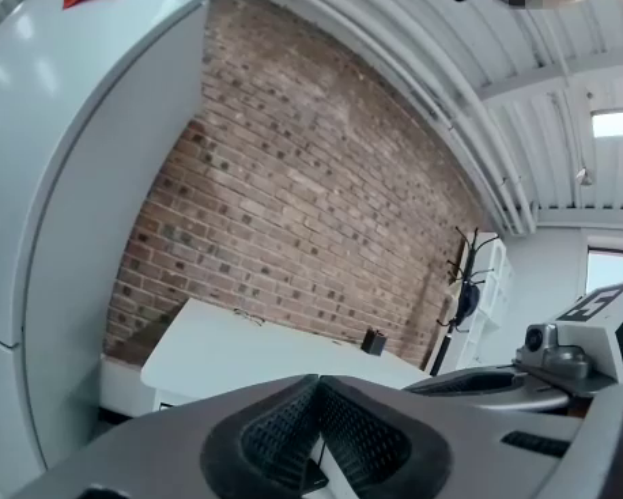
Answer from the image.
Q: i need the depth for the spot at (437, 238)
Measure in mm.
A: 1495
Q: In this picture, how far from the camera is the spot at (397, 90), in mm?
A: 1319
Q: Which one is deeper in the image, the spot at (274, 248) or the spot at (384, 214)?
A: spot at (384, 214)
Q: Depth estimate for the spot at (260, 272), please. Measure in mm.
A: 914
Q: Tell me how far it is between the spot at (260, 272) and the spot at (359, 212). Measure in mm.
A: 637
